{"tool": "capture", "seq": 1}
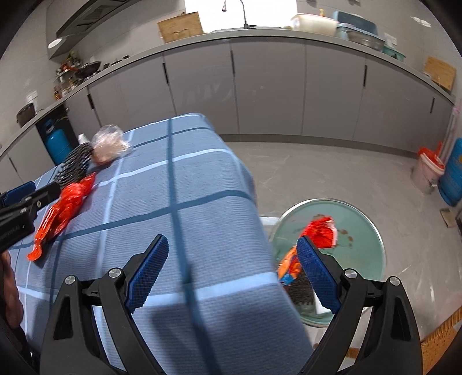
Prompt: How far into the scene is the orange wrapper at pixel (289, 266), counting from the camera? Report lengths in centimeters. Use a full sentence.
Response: The estimated depth of the orange wrapper at pixel (289, 266) from the camera is 27.4 centimetres.

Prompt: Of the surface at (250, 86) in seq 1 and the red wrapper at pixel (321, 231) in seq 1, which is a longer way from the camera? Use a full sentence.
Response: Of the surface at (250, 86) in seq 1 and the red wrapper at pixel (321, 231) in seq 1, the camera is farther from the surface at (250, 86) in seq 1.

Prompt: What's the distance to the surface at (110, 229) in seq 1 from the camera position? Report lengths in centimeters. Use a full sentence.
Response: The surface at (110, 229) in seq 1 sits 18.9 centimetres from the camera.

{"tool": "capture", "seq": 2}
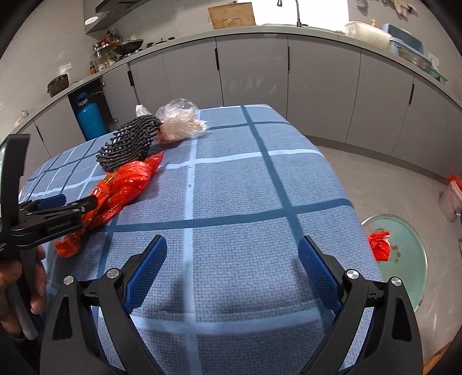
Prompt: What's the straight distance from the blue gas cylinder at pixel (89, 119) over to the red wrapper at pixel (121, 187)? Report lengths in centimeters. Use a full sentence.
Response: Going straight from the blue gas cylinder at pixel (89, 119) to the red wrapper at pixel (121, 187) covers 183.8 centimetres.

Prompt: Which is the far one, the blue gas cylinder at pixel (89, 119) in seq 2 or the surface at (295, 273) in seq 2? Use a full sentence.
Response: From the camera's viewpoint, the farther of the blue gas cylinder at pixel (89, 119) in seq 2 and the surface at (295, 273) in seq 2 is the blue gas cylinder at pixel (89, 119) in seq 2.

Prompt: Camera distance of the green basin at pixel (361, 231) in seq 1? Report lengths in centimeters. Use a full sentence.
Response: The estimated depth of the green basin at pixel (361, 231) in seq 1 from the camera is 27.1 centimetres.

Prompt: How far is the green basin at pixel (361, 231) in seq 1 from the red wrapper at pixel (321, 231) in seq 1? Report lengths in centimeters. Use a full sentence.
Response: Measured point to point, the green basin at pixel (361, 231) in seq 1 and the red wrapper at pixel (321, 231) in seq 1 are 8.6 centimetres apart.

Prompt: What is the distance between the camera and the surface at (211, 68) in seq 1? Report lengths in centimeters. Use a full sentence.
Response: Measured from the camera, the surface at (211, 68) in seq 1 is 88.3 centimetres away.

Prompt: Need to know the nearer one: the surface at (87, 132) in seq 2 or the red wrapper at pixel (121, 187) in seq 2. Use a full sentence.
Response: Of the surface at (87, 132) in seq 2 and the red wrapper at pixel (121, 187) in seq 2, nearest the camera position is the red wrapper at pixel (121, 187) in seq 2.

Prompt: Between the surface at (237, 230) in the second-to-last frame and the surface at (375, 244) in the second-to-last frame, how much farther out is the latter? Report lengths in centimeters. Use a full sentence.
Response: The surface at (375, 244) in the second-to-last frame sits deeper in the scene than the surface at (237, 230) in the second-to-last frame, by 5.7 centimetres.

